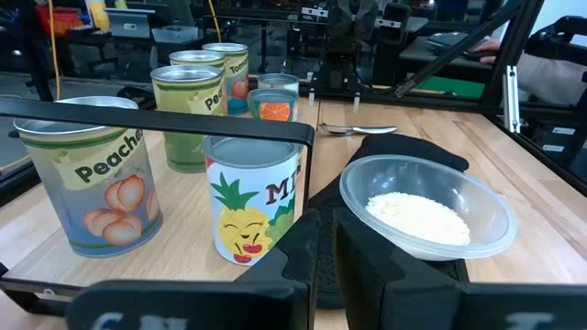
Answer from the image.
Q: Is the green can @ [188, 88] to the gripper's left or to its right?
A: left
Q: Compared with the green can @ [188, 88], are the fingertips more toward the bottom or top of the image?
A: bottom
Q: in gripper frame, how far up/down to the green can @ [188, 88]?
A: 31 millimeters up
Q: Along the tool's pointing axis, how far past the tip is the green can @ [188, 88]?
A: 187 millimeters
